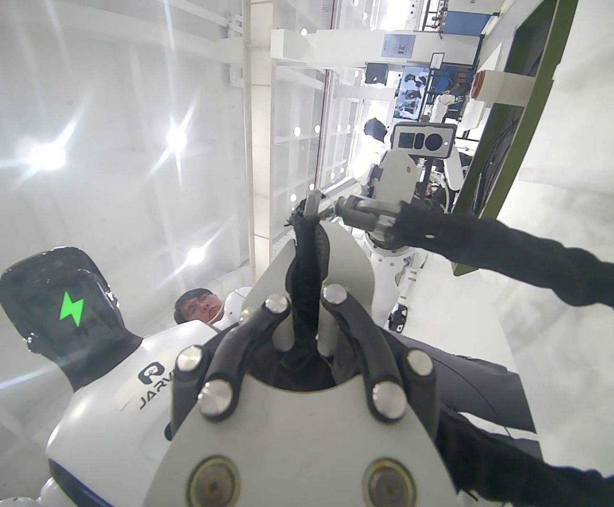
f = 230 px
does the spot at (118, 55) sit closer to the lens than the spot at (194, 171) does
[A] Yes [B] No
A
Where along the depth axis is the spot at (188, 98), counting from the camera?
[A] 3.93 meters [B] 2.25 meters
A
I need to know which of the spot at (205, 96) and the spot at (323, 235) is farther from the camera.
[A] the spot at (323, 235) [B] the spot at (205, 96)
B
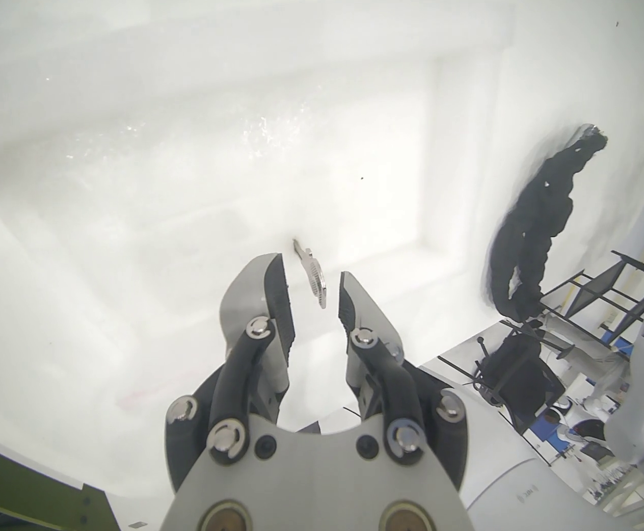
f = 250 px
does the spot at (517, 338) sit closer to the lens than the spot at (108, 466) does
[A] No [B] Yes
A
Where along the depth axis is the spot at (400, 217), counting from the camera?
[A] 0.43 meters [B] 0.20 meters [C] 0.09 meters [D] 0.93 meters
B
I need to know which of the spot at (410, 422) and the spot at (238, 47) is farther from the camera.
[A] the spot at (238, 47) [B] the spot at (410, 422)
A
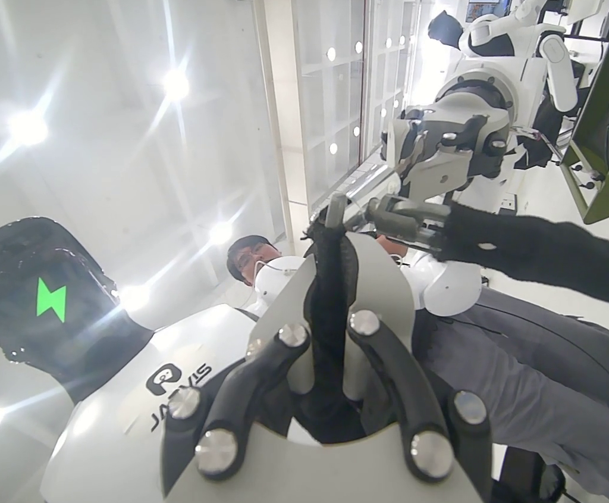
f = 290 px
does the spot at (282, 119) sit closer to the lens than the spot at (55, 134) does
[A] Yes [B] No
B
Where along the depth axis is the spot at (172, 252), counting from the camera?
[A] 4.46 meters [B] 2.22 meters [C] 8.94 meters [D] 1.11 meters
A
I need to know which of the spot at (64, 491) and the spot at (40, 277) is farther from the camera.
[A] the spot at (40, 277) [B] the spot at (64, 491)
A
